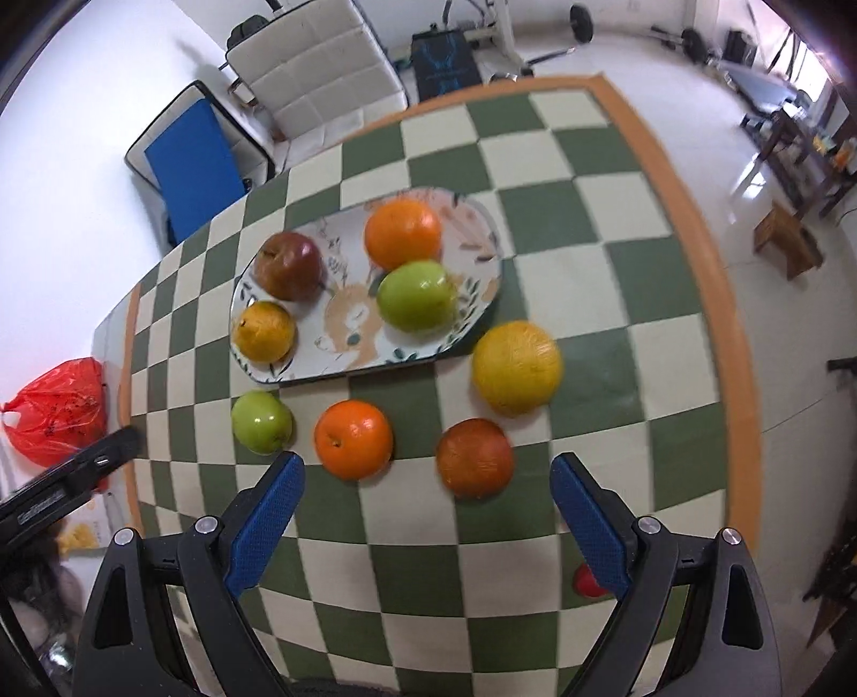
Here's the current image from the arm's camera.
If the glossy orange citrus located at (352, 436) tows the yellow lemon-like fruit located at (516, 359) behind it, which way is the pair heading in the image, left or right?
left
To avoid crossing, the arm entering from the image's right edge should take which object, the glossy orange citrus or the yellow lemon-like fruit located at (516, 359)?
the yellow lemon-like fruit
